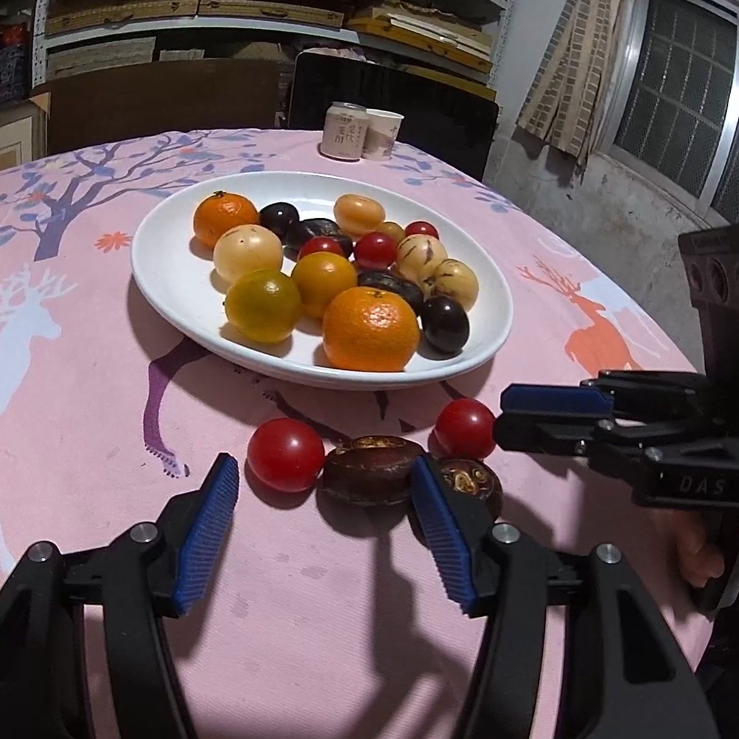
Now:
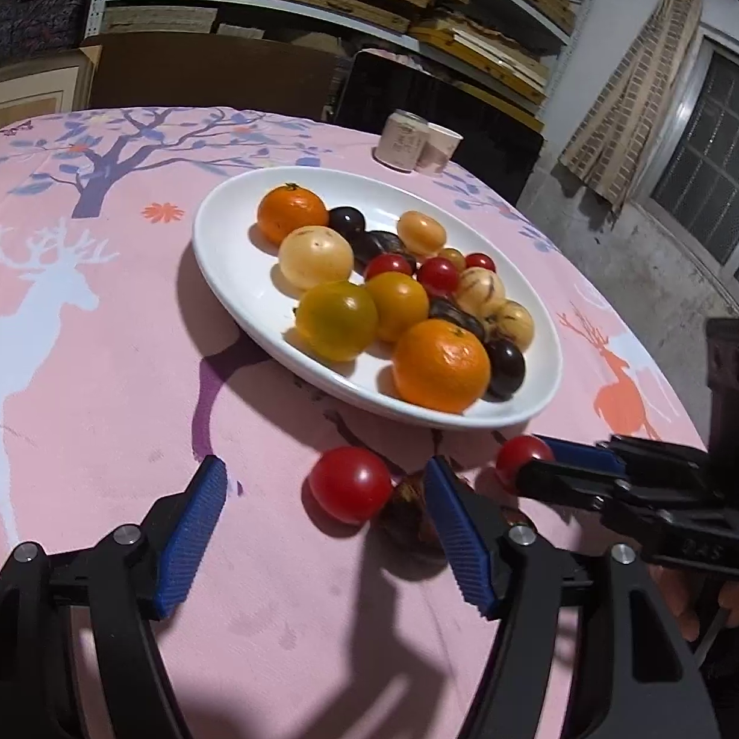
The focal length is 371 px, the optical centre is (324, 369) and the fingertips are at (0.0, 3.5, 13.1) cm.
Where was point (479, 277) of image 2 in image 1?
[416, 243]
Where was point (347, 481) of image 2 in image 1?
[278, 450]
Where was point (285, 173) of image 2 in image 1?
[219, 183]
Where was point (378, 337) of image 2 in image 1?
[309, 315]
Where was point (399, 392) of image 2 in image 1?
[331, 361]
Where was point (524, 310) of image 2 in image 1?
[463, 265]
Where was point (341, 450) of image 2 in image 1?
[272, 423]
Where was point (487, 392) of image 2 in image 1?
[430, 349]
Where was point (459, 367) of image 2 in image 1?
[380, 326]
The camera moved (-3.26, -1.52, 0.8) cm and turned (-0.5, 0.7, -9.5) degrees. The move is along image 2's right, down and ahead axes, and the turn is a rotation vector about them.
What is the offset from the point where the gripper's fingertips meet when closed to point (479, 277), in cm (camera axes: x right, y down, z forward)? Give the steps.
Match in image 1: (416, 243)
Lens distortion: too large to triangulate
Depth ≈ 23.9 cm
Right of the camera ≈ 10.9 cm
Down from the camera ≈ -6.5 cm
Offset = (right, down, depth) − fingertips = (10.9, -6.5, 23.9) − (0.0, 3.5, 13.1) = (10.9, -10.0, 10.8) cm
Would closing now pinch that exact spot? no
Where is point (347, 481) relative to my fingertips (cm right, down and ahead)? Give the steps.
Match in image 1: (278, 450)
Lens distortion: small
Without the rotation = (278, 450) rotated by (0.5, -0.7, 9.5) degrees = (261, 438)
Parallax in x = 261 − 347 = -86 px
Pixels from centre = 261 − 324 = -63 px
Depth = (focal length × move right − pixels from centre × move ahead) ÷ parallax = (371 × (-3.26) − (-63) × 0.8) ÷ (-86) = (-1209.46 − (-50.4)) ÷ (-86) = -1159.06 ÷ (-86) = 13.5 cm
Right of the camera = (x − centre x) × depth ÷ focal length = (347 − 324) × 13.5 ÷ 371 = 0.8 cm
Down from the camera = (y − centre y) × depth ÷ focal length = (481 − 369) × 13.5 ÷ 371 = 4.1 cm
Offset = (right, down, depth) − fingertips = (0.8, 4.1, 13.5) − (0.0, 3.5, 13.1) = (0.8, 0.6, 0.4) cm
Would closing now pinch that exact spot? yes
